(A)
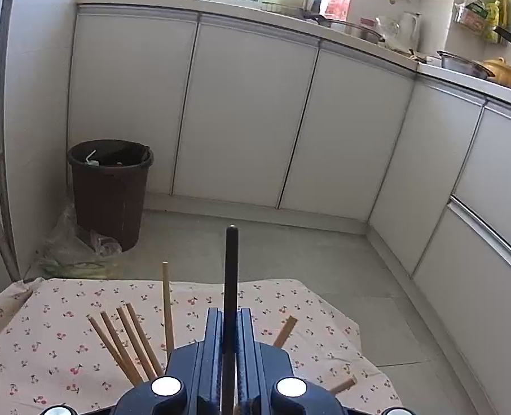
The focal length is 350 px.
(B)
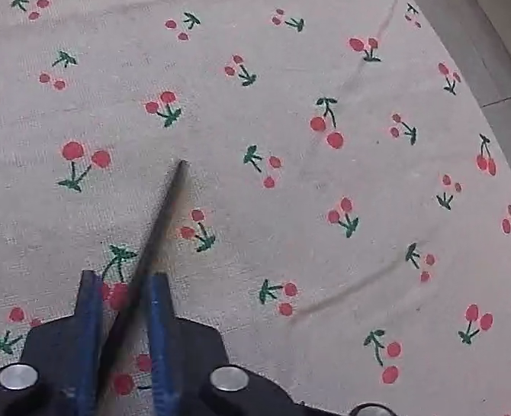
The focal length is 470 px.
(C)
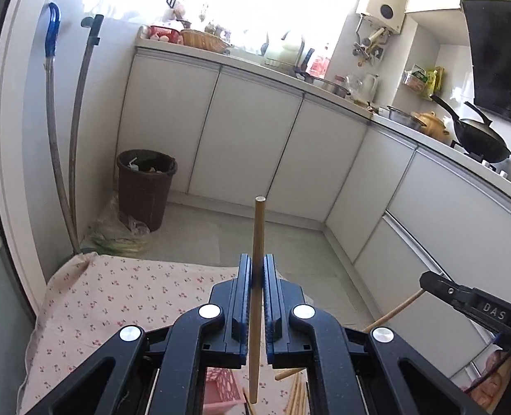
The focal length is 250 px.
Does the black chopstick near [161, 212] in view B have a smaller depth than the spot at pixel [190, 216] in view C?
Yes

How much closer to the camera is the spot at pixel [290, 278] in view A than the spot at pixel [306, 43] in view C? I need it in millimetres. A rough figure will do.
215

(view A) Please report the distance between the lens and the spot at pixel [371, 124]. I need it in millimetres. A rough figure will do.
1230

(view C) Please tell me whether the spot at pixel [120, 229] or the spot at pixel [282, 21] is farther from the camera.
spot at pixel [282, 21]

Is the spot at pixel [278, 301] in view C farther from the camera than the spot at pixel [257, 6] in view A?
No

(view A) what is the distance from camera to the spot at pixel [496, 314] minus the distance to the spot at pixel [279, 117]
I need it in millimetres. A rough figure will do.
-458

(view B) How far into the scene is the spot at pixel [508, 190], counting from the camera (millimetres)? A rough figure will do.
179

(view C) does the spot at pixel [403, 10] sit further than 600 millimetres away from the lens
Yes

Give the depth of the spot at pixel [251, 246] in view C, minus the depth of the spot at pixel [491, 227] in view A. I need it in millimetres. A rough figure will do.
424

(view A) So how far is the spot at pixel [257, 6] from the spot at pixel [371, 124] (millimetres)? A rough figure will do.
748

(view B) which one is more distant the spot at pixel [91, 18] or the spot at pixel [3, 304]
spot at pixel [91, 18]

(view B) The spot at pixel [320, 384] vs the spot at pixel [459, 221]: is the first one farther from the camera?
No

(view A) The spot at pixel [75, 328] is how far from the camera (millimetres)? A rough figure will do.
427

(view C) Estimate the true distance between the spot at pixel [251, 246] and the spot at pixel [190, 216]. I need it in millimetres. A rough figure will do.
340

